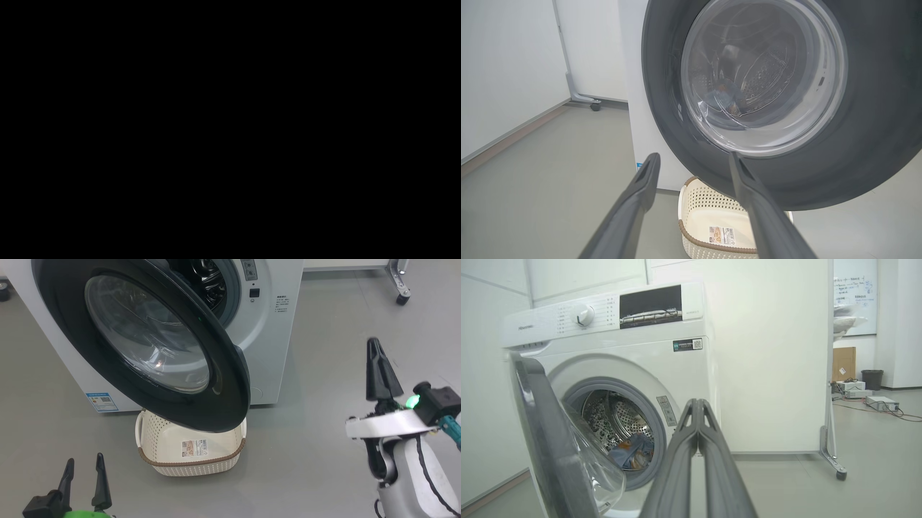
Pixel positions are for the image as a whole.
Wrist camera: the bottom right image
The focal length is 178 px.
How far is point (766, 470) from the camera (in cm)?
97.2
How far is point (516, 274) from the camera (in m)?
0.840
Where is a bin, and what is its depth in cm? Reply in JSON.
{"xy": [871, 379], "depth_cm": 233.4}
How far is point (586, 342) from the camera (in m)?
0.368
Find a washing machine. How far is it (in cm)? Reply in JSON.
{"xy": [612, 352], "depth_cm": 36.6}
